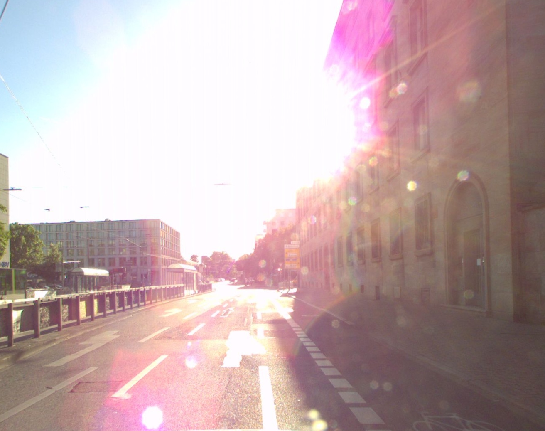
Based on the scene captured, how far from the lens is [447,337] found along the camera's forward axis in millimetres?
10135

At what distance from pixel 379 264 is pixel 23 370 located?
67.3ft

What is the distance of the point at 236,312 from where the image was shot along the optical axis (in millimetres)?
18345

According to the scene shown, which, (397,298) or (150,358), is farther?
(397,298)

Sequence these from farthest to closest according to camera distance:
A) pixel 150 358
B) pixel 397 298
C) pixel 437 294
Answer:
1. pixel 397 298
2. pixel 437 294
3. pixel 150 358

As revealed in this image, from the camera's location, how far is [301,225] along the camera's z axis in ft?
206

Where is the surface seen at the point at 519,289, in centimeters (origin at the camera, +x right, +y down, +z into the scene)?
(671, 209, 1182)

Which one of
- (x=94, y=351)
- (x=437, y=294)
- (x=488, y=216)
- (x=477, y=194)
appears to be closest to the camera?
(x=94, y=351)

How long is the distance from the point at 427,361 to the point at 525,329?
15.6 ft

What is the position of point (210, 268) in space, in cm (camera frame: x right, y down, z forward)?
(-1031, 843, 6392)

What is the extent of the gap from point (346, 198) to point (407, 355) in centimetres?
2483

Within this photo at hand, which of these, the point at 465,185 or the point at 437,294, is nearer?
the point at 465,185

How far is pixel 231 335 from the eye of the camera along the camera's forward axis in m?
10.7

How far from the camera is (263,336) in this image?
10612mm

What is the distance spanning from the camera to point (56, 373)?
612 cm

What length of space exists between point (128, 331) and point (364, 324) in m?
7.42

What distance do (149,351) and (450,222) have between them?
12.0 m

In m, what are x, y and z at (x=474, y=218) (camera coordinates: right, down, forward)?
(6.61, 0.21, 14.52)

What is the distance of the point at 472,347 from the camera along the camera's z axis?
8597mm

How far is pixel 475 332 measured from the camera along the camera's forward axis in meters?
10.8

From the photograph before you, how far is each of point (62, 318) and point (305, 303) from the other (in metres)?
16.8

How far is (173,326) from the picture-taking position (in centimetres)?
1287

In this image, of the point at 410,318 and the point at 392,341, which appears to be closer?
the point at 392,341
